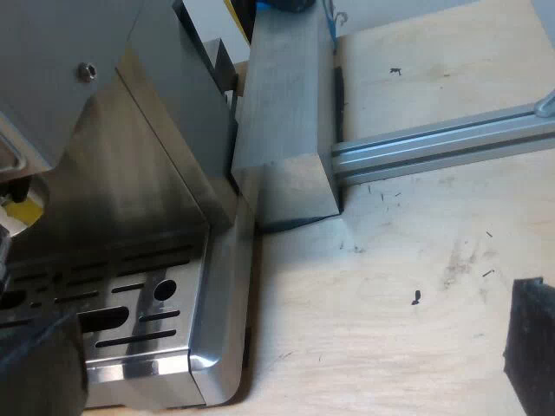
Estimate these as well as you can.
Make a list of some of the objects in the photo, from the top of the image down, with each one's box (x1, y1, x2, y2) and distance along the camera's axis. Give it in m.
1. silver espresso machine: [0, 0, 254, 409], 0.435 m
2. rectangular metal block: [232, 2, 339, 229], 0.439 m

